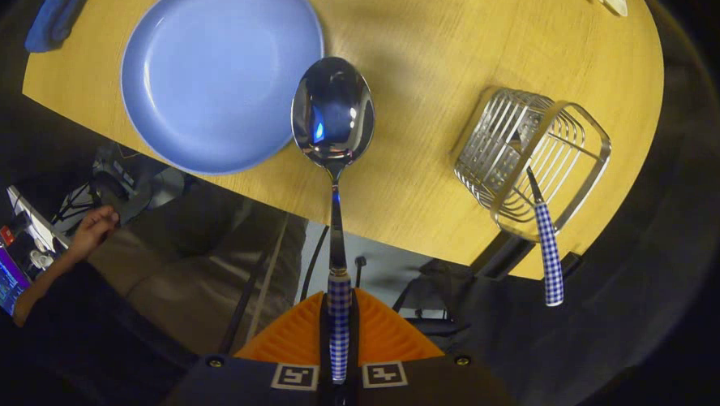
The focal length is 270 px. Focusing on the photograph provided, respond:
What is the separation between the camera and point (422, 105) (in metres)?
0.219

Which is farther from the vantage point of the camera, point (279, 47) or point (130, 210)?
point (130, 210)

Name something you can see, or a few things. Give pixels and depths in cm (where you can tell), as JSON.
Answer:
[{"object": "spoon", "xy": [332, 110]}, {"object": "blue cloth", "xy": [63, 4]}, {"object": "wire cutlery holder", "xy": [529, 150]}, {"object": "empty blue plate", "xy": [217, 69], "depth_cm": 18.4}, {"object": "round wooden table", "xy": [448, 7], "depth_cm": 16.5}, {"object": "fork", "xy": [548, 244], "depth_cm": 16.1}]

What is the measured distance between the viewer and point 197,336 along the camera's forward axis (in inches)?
8.26

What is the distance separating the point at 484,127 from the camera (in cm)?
19.7

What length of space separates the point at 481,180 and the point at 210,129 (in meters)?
0.241

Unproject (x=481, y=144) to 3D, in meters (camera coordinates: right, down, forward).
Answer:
(0.101, -0.054, 0.199)

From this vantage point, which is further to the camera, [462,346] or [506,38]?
[462,346]

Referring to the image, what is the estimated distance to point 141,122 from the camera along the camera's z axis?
178 millimetres

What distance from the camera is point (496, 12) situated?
0.163 m

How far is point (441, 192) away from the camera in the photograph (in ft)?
0.885

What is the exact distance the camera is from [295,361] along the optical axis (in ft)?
0.255

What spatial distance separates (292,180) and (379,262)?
1.263 metres

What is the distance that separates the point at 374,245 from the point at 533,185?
1.212 meters

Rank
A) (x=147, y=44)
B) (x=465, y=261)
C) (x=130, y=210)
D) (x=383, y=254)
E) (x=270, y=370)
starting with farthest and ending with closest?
(x=383, y=254), (x=130, y=210), (x=465, y=261), (x=147, y=44), (x=270, y=370)

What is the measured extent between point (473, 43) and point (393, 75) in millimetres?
87

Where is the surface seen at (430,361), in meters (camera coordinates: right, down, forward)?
(0.024, 0.060, 0.071)

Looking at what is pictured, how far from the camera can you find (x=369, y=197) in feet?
0.889
